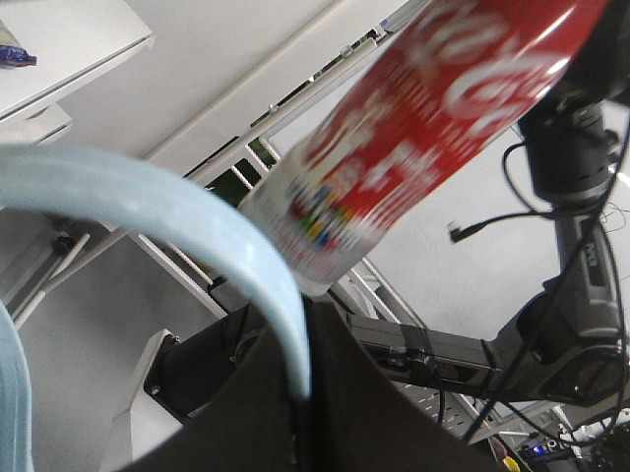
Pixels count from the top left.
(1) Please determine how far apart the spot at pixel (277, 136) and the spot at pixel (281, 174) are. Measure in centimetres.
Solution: ~88.0 cm
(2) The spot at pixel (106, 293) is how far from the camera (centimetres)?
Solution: ~155.3 cm
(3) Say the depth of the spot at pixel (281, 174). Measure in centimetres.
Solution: ~21.7 cm
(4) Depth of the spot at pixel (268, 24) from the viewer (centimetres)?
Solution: ~125.5 cm
